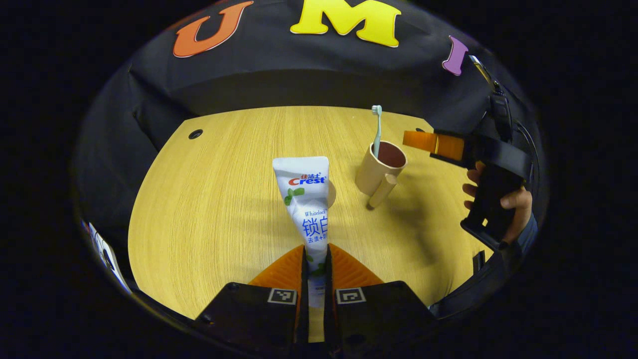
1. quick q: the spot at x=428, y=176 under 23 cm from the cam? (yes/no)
no
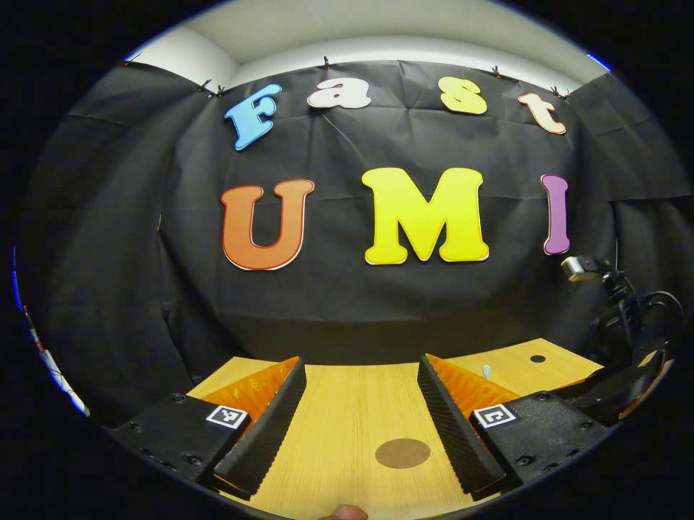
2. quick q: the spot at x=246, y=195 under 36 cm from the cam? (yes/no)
no
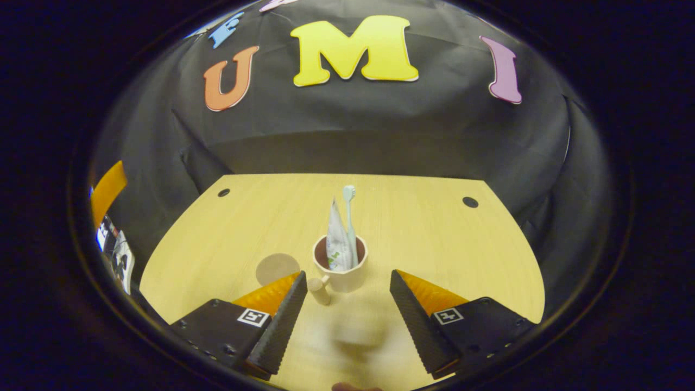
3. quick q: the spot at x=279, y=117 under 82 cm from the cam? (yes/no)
yes
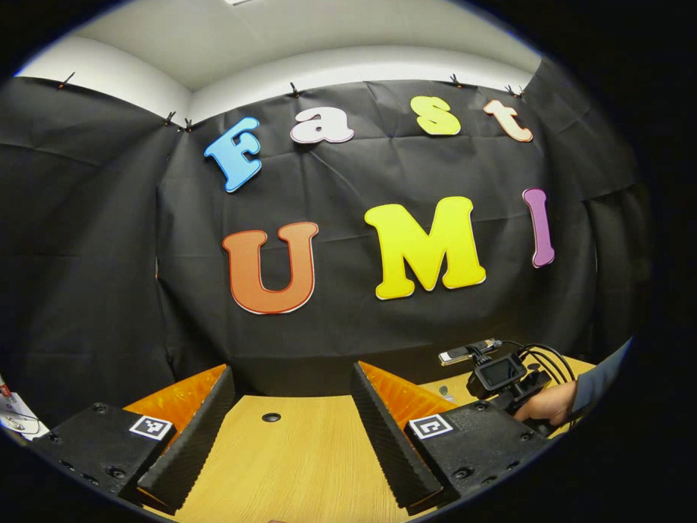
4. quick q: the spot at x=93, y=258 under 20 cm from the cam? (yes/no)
no
